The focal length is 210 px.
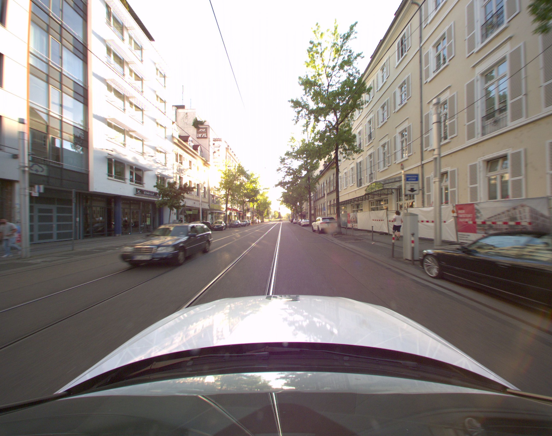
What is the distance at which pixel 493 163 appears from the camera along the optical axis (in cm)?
924

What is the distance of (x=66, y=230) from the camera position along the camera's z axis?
14774mm

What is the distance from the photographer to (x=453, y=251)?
4782 mm

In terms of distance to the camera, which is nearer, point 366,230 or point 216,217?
point 366,230

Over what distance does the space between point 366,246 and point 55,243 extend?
19.0 meters

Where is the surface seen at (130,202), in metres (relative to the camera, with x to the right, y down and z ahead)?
(-14.97, -1.38, 20.67)

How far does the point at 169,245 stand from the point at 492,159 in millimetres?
13668

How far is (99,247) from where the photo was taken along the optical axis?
12.2 m

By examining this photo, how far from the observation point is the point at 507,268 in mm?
3592

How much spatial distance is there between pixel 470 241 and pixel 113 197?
23.9m

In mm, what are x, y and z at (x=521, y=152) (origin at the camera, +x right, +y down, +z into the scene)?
(9139, -2382, 7797)

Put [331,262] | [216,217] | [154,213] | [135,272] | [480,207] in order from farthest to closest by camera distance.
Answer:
[216,217], [154,213], [480,207], [331,262], [135,272]

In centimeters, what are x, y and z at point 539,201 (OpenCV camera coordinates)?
(829, -47, 658)

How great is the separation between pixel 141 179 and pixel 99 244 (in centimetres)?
960

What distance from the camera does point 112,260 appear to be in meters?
8.23

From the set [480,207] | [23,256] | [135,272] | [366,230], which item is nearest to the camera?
[135,272]

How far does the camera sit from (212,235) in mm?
10287

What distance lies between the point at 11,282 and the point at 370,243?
1409cm

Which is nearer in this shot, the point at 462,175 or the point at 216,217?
the point at 462,175

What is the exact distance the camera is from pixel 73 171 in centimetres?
1409

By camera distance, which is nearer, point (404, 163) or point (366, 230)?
point (404, 163)

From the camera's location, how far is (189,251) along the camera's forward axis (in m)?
7.72

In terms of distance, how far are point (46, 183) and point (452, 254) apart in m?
19.9
